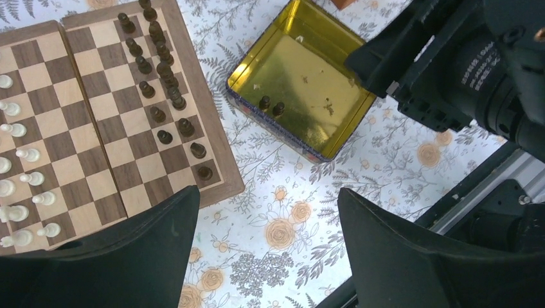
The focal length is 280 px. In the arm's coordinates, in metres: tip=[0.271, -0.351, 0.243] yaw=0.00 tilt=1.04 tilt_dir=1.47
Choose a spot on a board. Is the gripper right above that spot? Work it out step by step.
Board: at (155, 167)
Going straight down, the gripper lands at: (244, 197)
Gap right in the picture ≈ -0.111 m
Gap up in the picture ≈ 0.036 m
Picture right, in the arm's axes = (cos(yaw), sin(yaw)) = (cos(0.00), sin(0.00)) = (1.000, 0.000)
Picture up, in the arm's axes = (-sin(yaw), cos(yaw)) = (0.000, 1.000)
Move = gap right × picture right + gap up × picture up = -0.111 × (1.000, 0.000) + 0.036 × (0.000, 1.000) = (-0.111, 0.036) m
Target = tip + move = (0.271, -0.351) + (-0.111, 0.036) = (0.160, -0.315) m
Length of the move = √((-0.111)² + 0.036²) = 0.117 m
Lined up (within 0.02 m)? 0.117 ≥ 0.02, so no
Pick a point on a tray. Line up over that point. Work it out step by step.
Tray: at (290, 70)
Going straight down, the gripper lands at: (244, 197)
Gap right in the picture ≈ 0.063 m
Gap up in the picture ≈ 0.185 m
Picture right, in the arm's axes = (cos(yaw), sin(yaw)) = (cos(0.00), sin(0.00)) = (1.000, 0.000)
Picture up, in the arm's axes = (-sin(yaw), cos(yaw)) = (0.000, 1.000)
Move = gap right × picture right + gap up × picture up = 0.063 × (1.000, 0.000) + 0.185 × (0.000, 1.000) = (0.063, 0.185) m
Target = tip + move = (0.271, -0.351) + (0.063, 0.185) = (0.334, -0.166) m
Length of the move = √(0.063² + 0.185²) = 0.195 m
Lined up before the move (within 0.02 m)? 0.195 ≥ 0.02, so no
